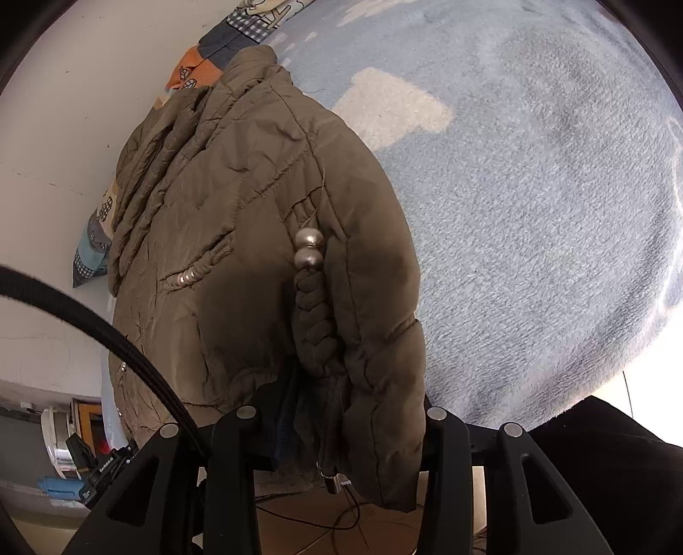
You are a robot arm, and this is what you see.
How far is the blanket near x=533, y=213 from where the picture was taken? (in cm) Format: JSON
=> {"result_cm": 8.3}
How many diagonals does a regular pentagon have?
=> A regular pentagon has five diagonals.
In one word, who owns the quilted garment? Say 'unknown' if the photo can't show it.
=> Unknown
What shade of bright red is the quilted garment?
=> It's not red; it's brownish.
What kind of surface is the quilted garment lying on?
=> It is lying on a soft, light blue fabric with pale patches.
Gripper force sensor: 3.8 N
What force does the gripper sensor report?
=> 3.8 N
In this picture, how far from the camera is pixel x=322, y=228? (in cm) Format: JSON
=> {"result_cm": 9.8}
